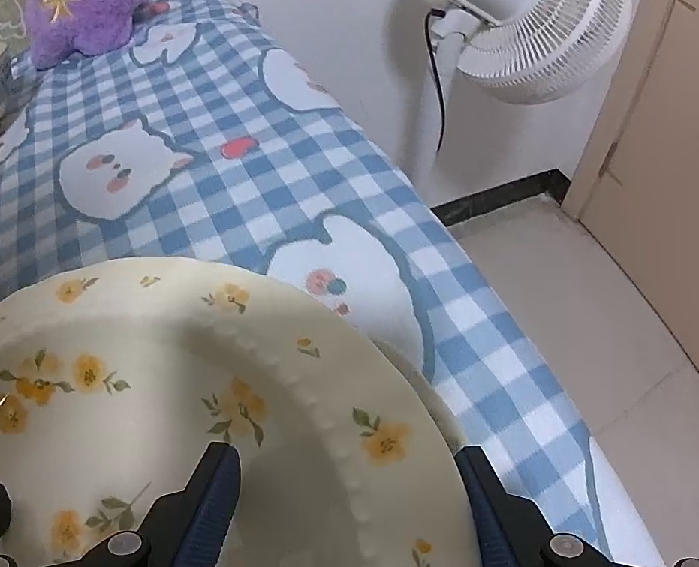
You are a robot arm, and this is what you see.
[request] What distance is the spot at x=479, y=496 from the camera at in inches? Reply in plain English.
[reply] It's 3.5 inches away.
[request] Find the depth of the spot at x=606, y=447. Answer in inches. Reply in plain English.
[reply] Somewhere near 33.5 inches.
[request] From where this photo was taken, how far away is the spot at x=265, y=133 in inches? Reply in plain English.
[reply] Estimated at 10.6 inches.
[request] quick q: the spot at x=523, y=483 under 3 inches from the cam?
[reply] no
